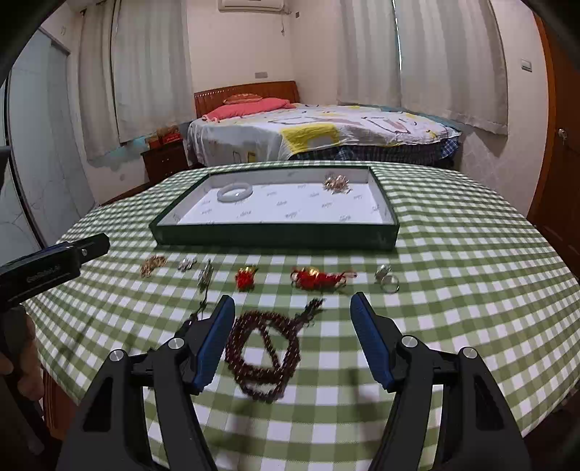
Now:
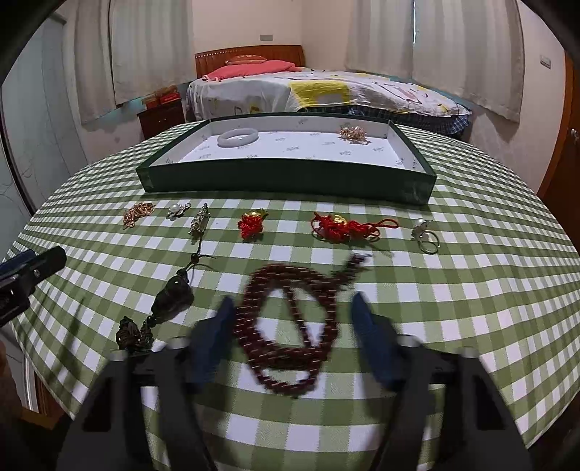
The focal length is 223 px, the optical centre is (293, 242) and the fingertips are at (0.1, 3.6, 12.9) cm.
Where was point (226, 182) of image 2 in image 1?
[225, 240]
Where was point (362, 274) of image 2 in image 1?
[324, 315]
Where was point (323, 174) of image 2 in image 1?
[301, 234]
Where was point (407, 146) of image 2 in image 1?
[381, 194]
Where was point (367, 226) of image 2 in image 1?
[334, 276]
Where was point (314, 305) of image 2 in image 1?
[282, 339]
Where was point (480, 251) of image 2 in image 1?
[442, 285]
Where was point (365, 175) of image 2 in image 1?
[336, 232]
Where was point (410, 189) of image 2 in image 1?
[376, 238]
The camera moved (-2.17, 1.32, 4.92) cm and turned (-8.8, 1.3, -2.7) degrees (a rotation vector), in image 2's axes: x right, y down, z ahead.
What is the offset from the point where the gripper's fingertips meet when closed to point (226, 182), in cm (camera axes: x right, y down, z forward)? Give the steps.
In image 1: (225, 240)
Lens distortion: too large to triangulate
Estimated depth: about 21.1 cm
Right of the camera: about -6.8 cm
Down from the camera: about -6.1 cm
Offset = (right, down, depth) - fingertips = (-6.8, -6.1, 21.1) - (0.1, 3.6, 12.9) = (-6.9, -9.7, 8.2) cm
Would closing now pinch that exact spot? no
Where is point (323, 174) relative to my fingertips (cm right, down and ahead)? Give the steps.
In image 1: (301, 234)
Lens distortion: small
Corrected for the turn = (301, 234) rotated by (8.8, -1.3, 2.7) degrees = (297, 200)
Shift in x = 297 - 323 = -26 px
Pixels from centre = 297 - 293 = 4 px
Depth = (focal length * move right - pixels from centre * move ahead) / shift = (223 * (-2.17) - 4 * 4.92) / (-26) = (-483.91 - 19.68) / (-26) = -503.59 / (-26) = 19.4 cm
Right of the camera: about 2.7 cm
Down from the camera: about -6.1 cm
Offset = (right, down, depth) - fingertips = (2.7, -6.1, 19.4) - (0.1, 3.6, 12.9) = (2.6, -9.7, 6.5) cm
Would closing now pinch that exact spot? no
